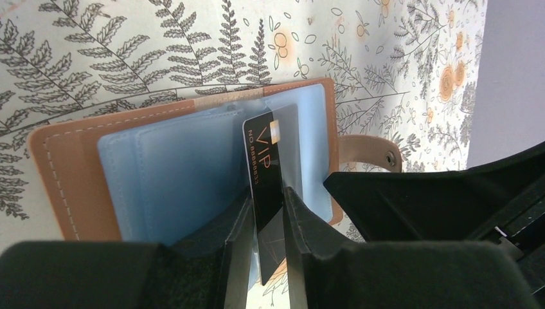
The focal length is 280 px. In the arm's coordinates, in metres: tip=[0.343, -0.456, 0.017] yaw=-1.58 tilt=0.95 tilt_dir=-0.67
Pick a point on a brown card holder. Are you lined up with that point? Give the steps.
Brown card holder: pixel (63, 149)
Where the gripper would land if it went straight down: (269, 192)
Offset right in the picture ≈ -0.086 m
Offset up in the picture ≈ 0.030 m
Picture right, in the arm's axes = (cos(yaw), sin(yaw)) = (cos(-1.58), sin(-1.58)) = (-0.009, -1.000)
Picture up, in the arm's axes = (-sin(yaw), cos(yaw)) = (1.000, -0.009)
Move = offset right * picture right + offset up * picture up = -0.086 * (-0.009, -1.000) + 0.030 * (1.000, -0.009) = (0.031, 0.086) m
Goal = tip + move = (0.343, -0.456) + (0.031, 0.086) = (0.374, -0.370) m
Distance to move = sqrt(0.031^2 + 0.086^2) = 0.091 m
Lined up (within 0.02 m)? 0.091 >= 0.02, so no
